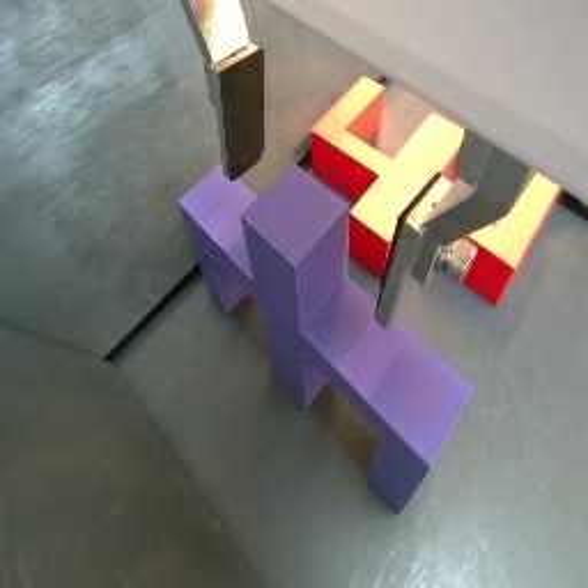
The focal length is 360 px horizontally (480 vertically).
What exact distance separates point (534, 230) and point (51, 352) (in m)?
0.287

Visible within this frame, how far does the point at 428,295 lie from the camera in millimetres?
235

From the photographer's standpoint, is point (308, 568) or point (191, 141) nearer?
point (308, 568)

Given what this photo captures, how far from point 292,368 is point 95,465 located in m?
0.100

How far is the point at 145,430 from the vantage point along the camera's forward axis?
0.198m

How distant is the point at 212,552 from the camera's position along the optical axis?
166 mm

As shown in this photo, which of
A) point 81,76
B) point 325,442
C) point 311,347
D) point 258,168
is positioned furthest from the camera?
point 258,168

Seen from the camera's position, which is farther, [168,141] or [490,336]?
[168,141]

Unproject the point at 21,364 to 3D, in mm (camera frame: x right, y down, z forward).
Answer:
(-139, 26, 186)

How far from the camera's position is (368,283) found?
243 mm

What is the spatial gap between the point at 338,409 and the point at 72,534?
0.134 meters

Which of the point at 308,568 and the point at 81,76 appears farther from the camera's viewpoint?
the point at 81,76

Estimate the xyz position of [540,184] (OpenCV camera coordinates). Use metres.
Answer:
(0.162, -0.054, 0.228)

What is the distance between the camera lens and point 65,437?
0.554 feet

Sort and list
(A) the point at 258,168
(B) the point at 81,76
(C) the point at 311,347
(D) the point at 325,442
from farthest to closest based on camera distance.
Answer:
(A) the point at 258,168 > (B) the point at 81,76 > (D) the point at 325,442 > (C) the point at 311,347

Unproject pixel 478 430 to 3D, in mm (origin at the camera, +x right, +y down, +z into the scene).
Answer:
(105, 55, 196)

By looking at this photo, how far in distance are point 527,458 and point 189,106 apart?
26.2 centimetres

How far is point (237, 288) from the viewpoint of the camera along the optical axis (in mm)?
237

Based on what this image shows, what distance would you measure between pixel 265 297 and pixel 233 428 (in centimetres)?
7.5

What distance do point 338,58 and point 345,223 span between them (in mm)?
213

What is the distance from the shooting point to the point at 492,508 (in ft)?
0.586

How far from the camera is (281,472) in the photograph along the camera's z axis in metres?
0.195

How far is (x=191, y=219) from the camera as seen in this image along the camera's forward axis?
0.193 meters
